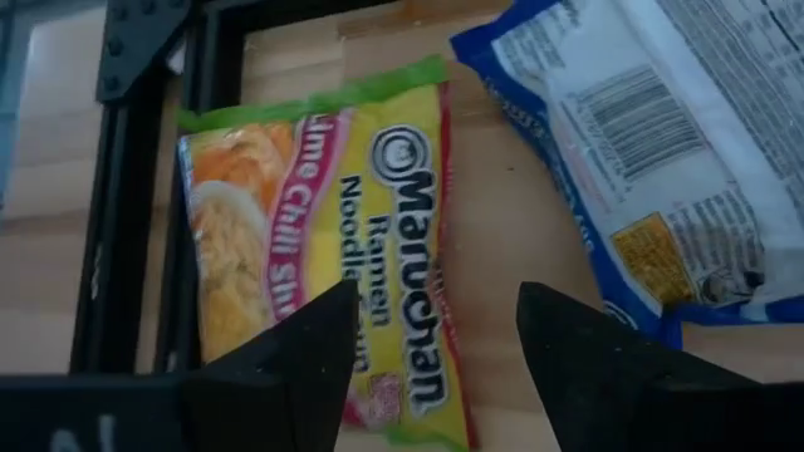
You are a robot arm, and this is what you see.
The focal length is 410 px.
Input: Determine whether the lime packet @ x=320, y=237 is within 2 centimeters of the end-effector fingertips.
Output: no
